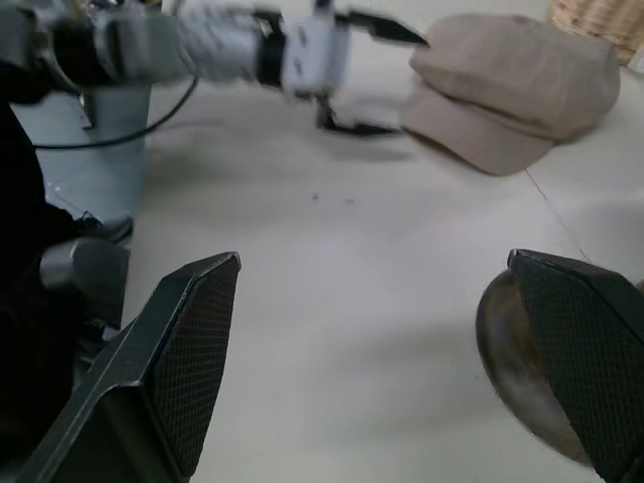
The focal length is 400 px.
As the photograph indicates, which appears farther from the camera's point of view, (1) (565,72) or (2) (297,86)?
(1) (565,72)

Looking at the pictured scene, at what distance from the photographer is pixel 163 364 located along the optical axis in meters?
0.061

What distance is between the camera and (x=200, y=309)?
7.3cm

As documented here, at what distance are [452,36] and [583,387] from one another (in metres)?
0.438

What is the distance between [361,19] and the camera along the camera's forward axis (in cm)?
31.9

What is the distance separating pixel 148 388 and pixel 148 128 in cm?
39.2

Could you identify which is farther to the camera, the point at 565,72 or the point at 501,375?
the point at 565,72

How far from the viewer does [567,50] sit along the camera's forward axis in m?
0.397

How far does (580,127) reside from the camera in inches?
15.89

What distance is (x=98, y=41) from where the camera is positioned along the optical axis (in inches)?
11.85

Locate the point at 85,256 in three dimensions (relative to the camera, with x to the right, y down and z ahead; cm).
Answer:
(-22.9, 1.5, 38.9)

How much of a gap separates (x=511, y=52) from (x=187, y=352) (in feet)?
1.472

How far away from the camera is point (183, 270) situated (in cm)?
8.2

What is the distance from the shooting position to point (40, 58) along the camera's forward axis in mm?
304

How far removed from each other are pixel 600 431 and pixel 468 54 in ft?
1.375

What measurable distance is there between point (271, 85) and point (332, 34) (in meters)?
0.072

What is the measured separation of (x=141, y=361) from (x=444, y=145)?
15.22 inches

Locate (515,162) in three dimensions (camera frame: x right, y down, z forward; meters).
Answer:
(0.198, -0.078, 0.392)

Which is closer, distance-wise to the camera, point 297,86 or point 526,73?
point 297,86

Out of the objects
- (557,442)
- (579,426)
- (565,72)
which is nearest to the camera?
(579,426)

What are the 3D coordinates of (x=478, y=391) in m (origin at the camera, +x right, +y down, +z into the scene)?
(0.108, 0.101, 0.263)

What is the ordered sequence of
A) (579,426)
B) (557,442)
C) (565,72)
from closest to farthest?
(579,426)
(557,442)
(565,72)

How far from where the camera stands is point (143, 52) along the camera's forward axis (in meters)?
0.305
